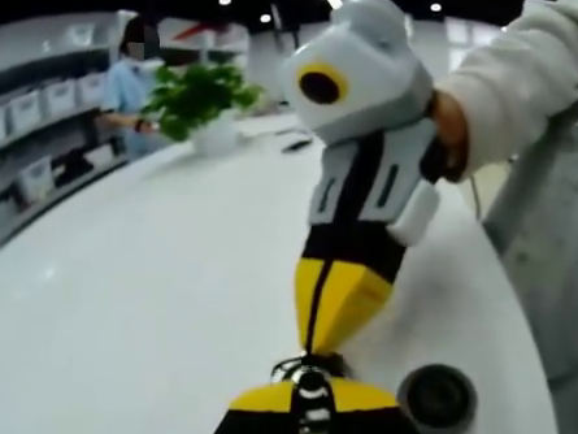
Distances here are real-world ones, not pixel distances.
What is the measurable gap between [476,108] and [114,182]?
990mm

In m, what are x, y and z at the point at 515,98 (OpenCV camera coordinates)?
(0.194, -0.116, 0.166)

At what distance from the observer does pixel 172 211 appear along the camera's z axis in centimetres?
42.4

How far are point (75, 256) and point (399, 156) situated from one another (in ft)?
1.50

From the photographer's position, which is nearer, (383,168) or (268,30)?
(383,168)

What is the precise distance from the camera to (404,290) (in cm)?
19.1

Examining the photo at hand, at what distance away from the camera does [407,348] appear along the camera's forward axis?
14.3cm

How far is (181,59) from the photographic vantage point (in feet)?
9.44

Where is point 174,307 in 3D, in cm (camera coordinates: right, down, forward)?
(-9.8, 7.3, 21.1)

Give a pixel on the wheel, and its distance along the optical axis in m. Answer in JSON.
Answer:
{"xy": [311, 400], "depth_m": 0.105}

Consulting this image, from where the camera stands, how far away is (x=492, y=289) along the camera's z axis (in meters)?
0.17

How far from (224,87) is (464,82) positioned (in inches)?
26.44

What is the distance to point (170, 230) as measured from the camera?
0.35 metres

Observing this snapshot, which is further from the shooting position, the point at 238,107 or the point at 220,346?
the point at 238,107

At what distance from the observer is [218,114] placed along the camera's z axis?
2.442 ft

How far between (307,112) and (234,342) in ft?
0.51

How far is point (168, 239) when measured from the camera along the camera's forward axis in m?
0.33

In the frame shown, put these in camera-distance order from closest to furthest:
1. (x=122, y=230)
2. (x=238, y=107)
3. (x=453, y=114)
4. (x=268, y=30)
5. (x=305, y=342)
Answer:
1. (x=305, y=342)
2. (x=453, y=114)
3. (x=122, y=230)
4. (x=238, y=107)
5. (x=268, y=30)
